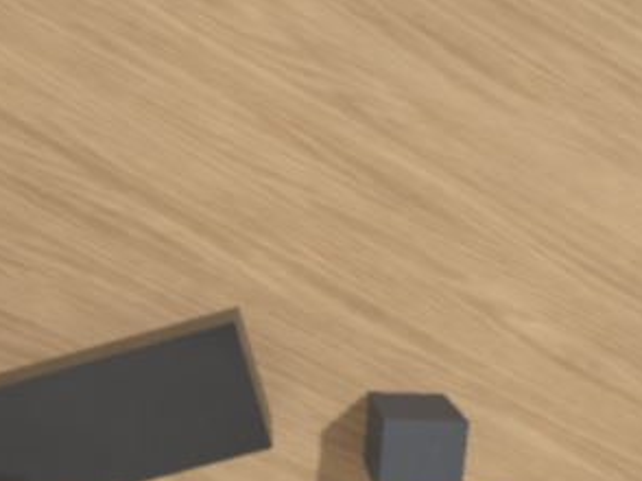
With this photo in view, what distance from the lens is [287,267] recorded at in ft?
0.869

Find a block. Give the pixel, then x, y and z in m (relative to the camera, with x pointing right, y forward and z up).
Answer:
[415, 447], at (0.040, 0.238, -0.090)

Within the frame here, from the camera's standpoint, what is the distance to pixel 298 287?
0.266m

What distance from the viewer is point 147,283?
25.8 cm

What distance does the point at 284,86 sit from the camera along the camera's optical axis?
260 millimetres

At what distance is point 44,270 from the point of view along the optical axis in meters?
0.253

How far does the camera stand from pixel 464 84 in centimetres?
26.8

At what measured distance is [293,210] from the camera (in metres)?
0.263

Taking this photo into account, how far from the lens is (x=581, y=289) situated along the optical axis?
279mm
